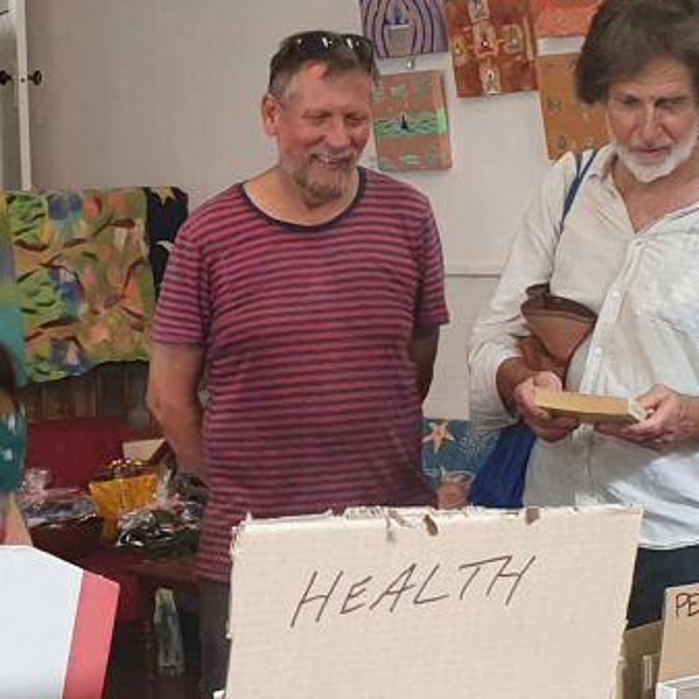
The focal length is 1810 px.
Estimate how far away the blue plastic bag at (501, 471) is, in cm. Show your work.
Edge pixels: (514, 423), (498, 509)
Physical size ≈ 14.4 cm
Size in pixels = sqrt((514 - 498)^2 + (509 - 423)^2) = 87 px
Depth = focal length * physical size / size in pixels = 1810 * 14.4 / 87 = 299.6 cm
